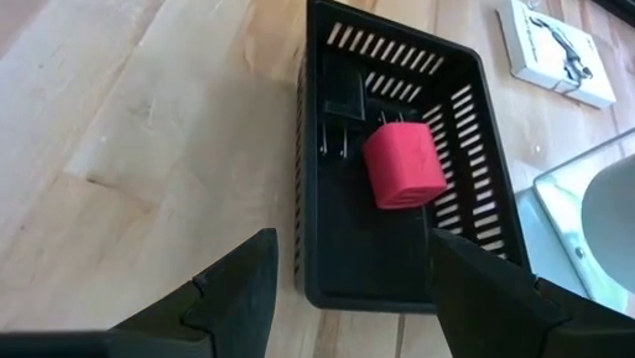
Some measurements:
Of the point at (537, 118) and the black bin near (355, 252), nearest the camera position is the black bin near (355, 252).
